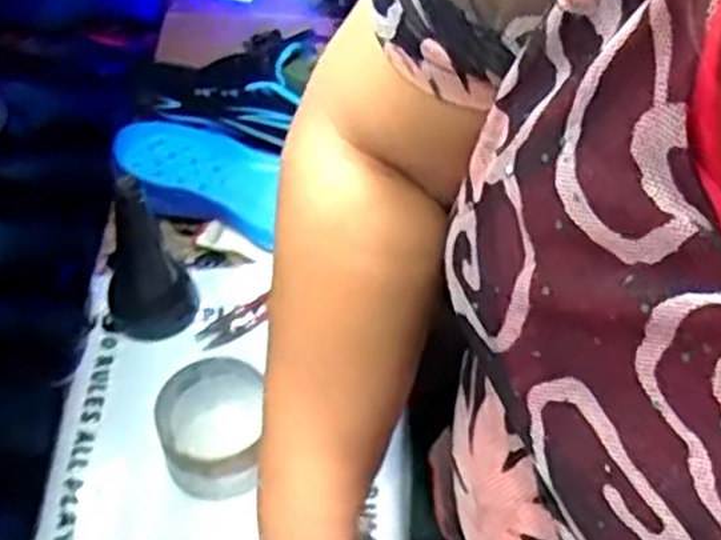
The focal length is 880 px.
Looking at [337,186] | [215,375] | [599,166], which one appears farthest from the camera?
[215,375]

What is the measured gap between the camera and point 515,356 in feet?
0.963

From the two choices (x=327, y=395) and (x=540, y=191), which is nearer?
(x=540, y=191)

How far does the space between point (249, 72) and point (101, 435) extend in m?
0.343

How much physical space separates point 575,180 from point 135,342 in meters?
0.523

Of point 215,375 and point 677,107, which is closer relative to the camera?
point 677,107

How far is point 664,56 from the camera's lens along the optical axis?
233mm

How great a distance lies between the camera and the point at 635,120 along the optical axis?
0.243m

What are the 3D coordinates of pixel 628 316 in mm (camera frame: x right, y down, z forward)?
(78, 14, 249)

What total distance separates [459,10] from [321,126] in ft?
0.381

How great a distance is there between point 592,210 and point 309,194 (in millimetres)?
179

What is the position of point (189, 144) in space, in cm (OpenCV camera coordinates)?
(-15.7, -11.6, 82.6)

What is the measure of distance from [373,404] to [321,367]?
0.032 m

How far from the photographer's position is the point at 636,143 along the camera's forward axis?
0.797 feet

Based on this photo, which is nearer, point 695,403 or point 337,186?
point 695,403

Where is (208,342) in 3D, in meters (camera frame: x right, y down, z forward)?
(-0.122, 0.058, 0.723)

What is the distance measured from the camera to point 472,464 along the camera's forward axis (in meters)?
0.440

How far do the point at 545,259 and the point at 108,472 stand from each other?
0.460m

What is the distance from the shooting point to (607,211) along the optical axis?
0.255 metres

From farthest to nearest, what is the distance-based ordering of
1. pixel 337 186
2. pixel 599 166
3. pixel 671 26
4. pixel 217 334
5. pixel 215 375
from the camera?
pixel 217 334 > pixel 215 375 > pixel 337 186 > pixel 599 166 > pixel 671 26

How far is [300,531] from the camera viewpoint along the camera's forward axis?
0.419 meters

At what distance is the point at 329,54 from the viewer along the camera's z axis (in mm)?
405

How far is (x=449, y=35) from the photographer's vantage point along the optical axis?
31.1cm
